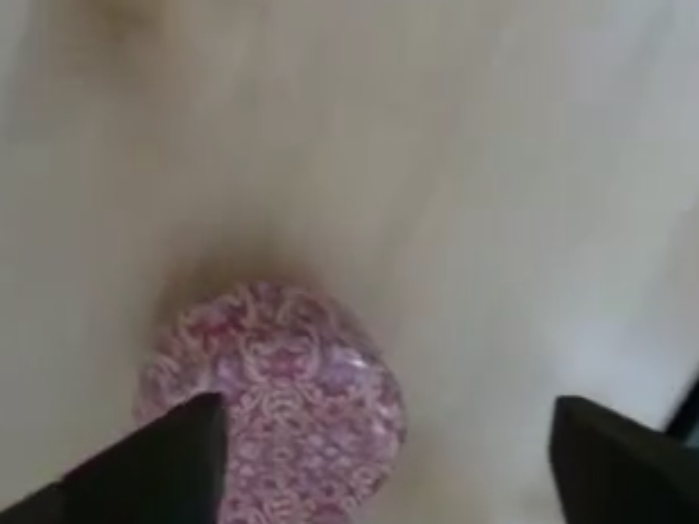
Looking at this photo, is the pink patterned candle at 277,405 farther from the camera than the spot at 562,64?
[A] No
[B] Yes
A
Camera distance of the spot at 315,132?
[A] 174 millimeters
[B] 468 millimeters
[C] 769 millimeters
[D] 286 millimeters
A
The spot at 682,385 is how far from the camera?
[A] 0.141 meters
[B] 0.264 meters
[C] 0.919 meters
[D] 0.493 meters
B
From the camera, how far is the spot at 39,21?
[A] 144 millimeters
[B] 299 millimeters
A
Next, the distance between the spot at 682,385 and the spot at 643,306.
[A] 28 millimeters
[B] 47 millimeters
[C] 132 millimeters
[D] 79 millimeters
B
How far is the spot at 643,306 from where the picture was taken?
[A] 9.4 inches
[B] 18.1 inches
A
